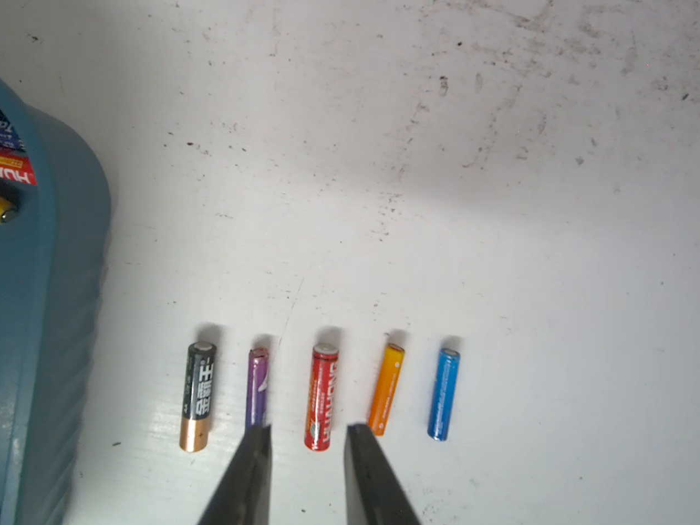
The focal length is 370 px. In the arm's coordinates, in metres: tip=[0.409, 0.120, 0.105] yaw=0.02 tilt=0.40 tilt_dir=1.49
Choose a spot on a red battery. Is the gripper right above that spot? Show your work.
Red battery: at (325, 353)
Spot straight below the gripper: (292, 326)
Offset right in the picture ≈ 0.016 m
Offset up in the picture ≈ -0.009 m
Picture right, in the arm's axes = (cos(yaw), sin(yaw)) = (cos(0.02), sin(0.02)) = (1.000, 0.020)
Picture up, in the arm's axes = (-sin(yaw), cos(yaw)) = (-0.020, 1.000)
Move = offset right × picture right + offset up × picture up = 0.016 × (1.000, 0.020) + (-0.009) × (-0.020, 1.000) = (0.016, -0.009) m
Target = tip + move = (0.409, 0.120) + (0.016, -0.009) = (0.425, 0.111) m
Length of the move = √(0.016² + (-0.009)²) = 0.018 m
Lined up (within 0.02 m)? 0.018 < 0.02, so yes
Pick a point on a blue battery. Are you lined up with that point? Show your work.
Blue battery: at (447, 355)
Spot straight below the gripper: (292, 326)
Offset right in the picture ≈ 0.079 m
Offset up in the picture ≈ -0.013 m
Picture right, in the arm's axes = (cos(yaw), sin(yaw)) = (cos(0.02), sin(0.02)) = (1.000, 0.020)
Picture up, in the arm's axes = (-sin(yaw), cos(yaw)) = (-0.020, 1.000)
Move = offset right × picture right + offset up × picture up = 0.079 × (1.000, 0.020) + (-0.013) × (-0.020, 1.000) = (0.079, -0.011) m
Target = tip + move = (0.409, 0.120) + (0.079, -0.011) = (0.488, 0.109) m
Length of the move = √(0.079² + (-0.011)²) = 0.080 m
Lined up (within 0.02 m)? 0.080 ≥ 0.02, so no
